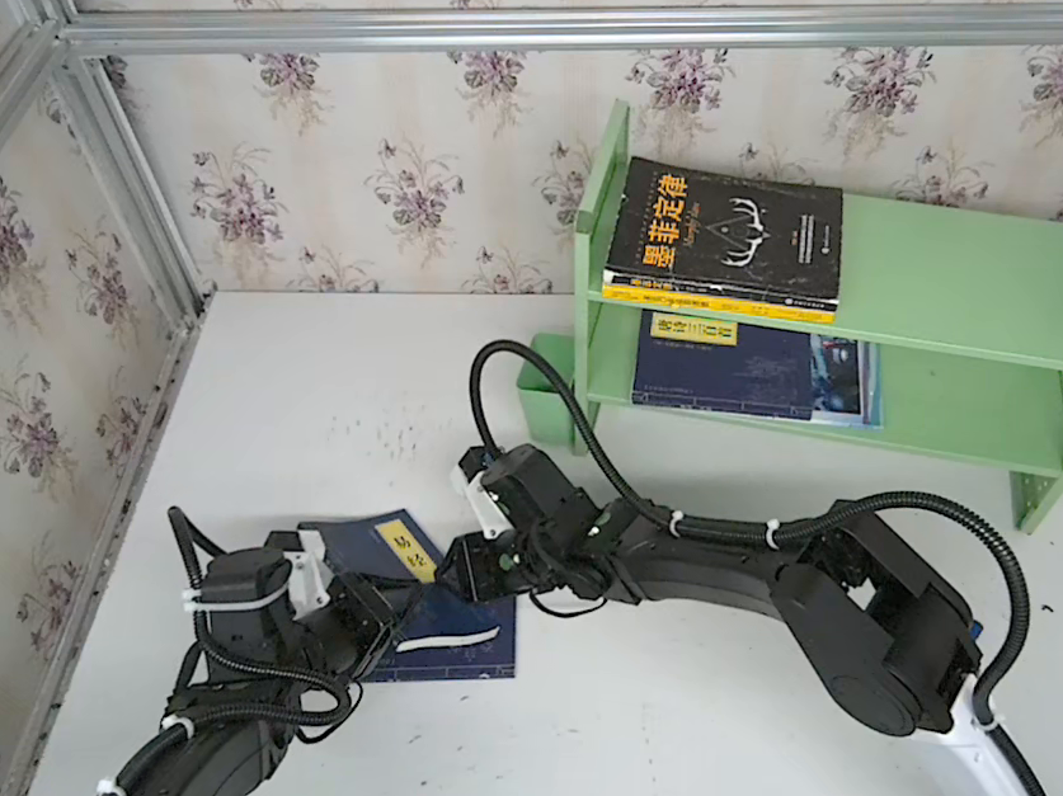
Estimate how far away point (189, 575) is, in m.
0.69
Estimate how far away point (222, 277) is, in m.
1.26
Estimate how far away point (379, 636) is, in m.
0.78
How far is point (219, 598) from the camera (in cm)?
68.2
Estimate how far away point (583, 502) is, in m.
0.80
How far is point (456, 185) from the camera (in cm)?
118.3
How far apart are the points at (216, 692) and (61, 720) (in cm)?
33.8
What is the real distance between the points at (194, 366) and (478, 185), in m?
0.42
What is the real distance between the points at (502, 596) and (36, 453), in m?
0.51
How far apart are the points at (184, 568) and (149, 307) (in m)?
0.62
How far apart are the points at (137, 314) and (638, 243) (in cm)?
68.5
